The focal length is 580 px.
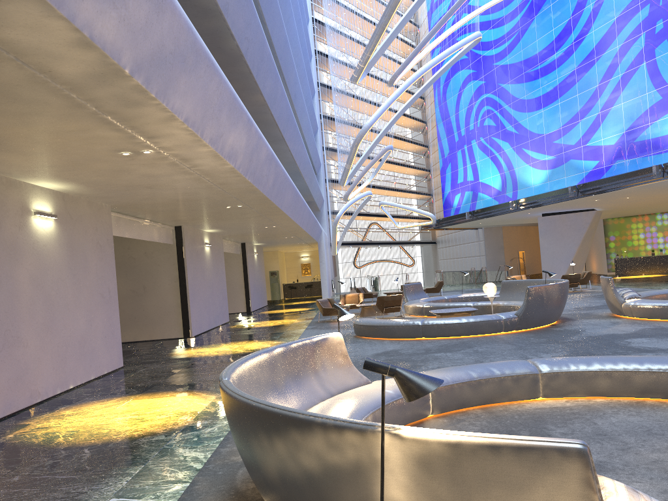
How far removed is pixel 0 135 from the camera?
20.9 feet

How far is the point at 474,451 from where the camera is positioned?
2.18 m

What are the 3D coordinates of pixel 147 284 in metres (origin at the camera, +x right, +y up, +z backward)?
(-5.73, -0.42, -17.72)

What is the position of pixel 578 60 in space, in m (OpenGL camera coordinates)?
(11.92, 10.21, -28.21)

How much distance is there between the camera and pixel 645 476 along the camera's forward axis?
4157 millimetres

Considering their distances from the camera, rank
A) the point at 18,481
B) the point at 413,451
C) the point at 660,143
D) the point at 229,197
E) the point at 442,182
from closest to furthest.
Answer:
the point at 413,451 < the point at 18,481 < the point at 229,197 < the point at 660,143 < the point at 442,182

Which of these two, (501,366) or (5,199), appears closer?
(501,366)

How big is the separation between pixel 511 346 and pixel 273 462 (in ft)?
27.8

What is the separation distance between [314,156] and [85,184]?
88.0ft

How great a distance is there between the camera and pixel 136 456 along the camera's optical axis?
5.69 m

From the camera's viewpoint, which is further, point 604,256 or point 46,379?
point 604,256

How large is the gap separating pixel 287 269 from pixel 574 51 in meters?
25.3

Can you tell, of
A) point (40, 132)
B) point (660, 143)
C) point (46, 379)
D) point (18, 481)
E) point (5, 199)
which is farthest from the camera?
point (660, 143)

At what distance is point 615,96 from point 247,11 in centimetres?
2135

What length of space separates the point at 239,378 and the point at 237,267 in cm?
2445

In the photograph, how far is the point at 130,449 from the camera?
234 inches

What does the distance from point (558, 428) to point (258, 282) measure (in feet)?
87.1

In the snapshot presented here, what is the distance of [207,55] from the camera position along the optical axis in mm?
6426

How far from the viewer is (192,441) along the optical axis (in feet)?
19.9

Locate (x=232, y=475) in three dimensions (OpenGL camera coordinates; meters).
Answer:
(-0.86, -1.74, -4.88)

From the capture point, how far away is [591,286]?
27.1 m

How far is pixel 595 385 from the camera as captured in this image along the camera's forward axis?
6.34m
